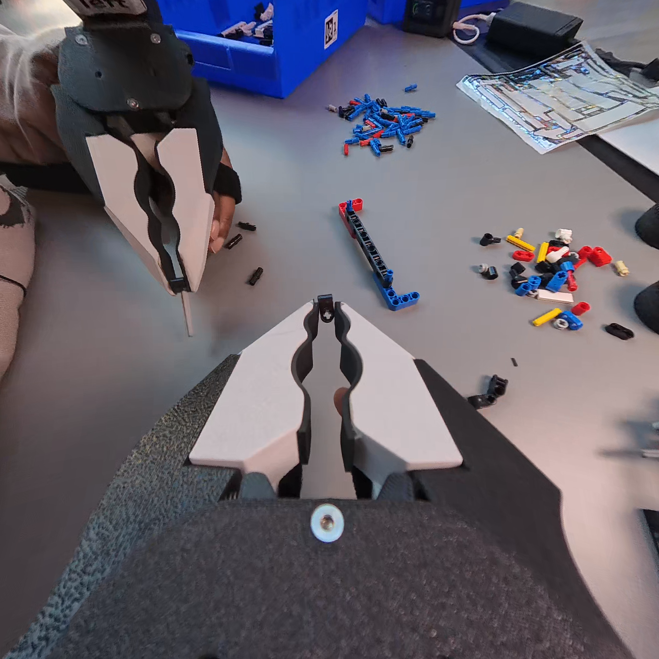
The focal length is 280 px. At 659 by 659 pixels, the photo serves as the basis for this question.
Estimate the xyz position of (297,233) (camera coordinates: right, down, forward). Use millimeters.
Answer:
(-29, -87, 252)

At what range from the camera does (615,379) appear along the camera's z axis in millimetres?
183

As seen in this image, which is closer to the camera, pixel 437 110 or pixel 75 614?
pixel 75 614

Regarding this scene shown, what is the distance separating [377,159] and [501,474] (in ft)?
1.05

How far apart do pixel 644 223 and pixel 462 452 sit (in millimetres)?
311

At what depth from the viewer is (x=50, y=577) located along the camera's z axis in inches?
5.69

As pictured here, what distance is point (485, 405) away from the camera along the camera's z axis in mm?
171

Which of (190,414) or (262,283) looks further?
(262,283)

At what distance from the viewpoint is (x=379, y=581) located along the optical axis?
43mm

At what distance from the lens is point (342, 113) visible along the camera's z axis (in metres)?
0.33

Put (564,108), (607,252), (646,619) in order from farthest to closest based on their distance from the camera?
(564,108) → (607,252) → (646,619)

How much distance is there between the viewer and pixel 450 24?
41.4cm

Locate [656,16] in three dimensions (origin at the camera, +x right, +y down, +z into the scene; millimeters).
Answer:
(535, -512, 452)

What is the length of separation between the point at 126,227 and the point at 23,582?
0.20 meters

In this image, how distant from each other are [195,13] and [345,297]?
503 millimetres

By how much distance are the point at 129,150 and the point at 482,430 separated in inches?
9.24

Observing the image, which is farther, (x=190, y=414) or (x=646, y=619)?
(x=646, y=619)

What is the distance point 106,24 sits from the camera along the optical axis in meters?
0.16

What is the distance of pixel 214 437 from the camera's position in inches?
2.70

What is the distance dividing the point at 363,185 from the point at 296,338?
0.23 meters

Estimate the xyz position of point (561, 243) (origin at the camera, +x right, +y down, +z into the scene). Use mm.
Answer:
(194, -72, 231)

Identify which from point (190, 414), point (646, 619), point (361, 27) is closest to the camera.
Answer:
point (190, 414)

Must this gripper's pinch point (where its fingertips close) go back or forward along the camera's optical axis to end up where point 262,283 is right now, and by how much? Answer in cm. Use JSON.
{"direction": "forward", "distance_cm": 7.5}

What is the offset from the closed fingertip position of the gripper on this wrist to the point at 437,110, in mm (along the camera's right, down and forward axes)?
(132, -254, 186)

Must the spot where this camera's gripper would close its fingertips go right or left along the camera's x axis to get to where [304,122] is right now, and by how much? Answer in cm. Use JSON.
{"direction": "left", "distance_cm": 3.1}

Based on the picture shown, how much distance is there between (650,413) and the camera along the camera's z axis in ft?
0.57

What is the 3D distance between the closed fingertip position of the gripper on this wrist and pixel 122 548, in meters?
0.12
